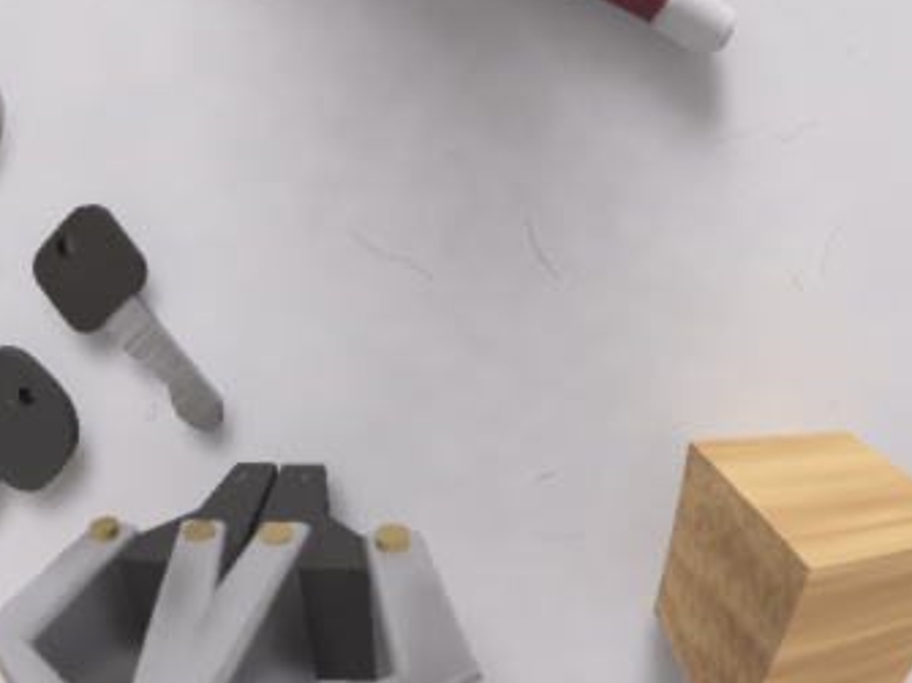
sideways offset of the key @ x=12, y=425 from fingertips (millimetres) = left 54
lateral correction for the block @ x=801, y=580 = right
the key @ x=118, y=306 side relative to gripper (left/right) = left
